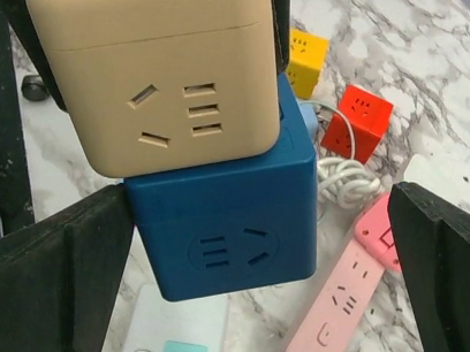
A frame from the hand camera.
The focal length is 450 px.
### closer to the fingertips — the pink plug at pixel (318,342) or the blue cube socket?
The blue cube socket.

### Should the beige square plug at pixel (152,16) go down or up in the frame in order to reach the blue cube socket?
Down.

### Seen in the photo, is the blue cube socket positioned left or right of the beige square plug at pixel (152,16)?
Right.

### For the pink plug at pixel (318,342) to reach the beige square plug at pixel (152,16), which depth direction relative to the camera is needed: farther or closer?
Closer.

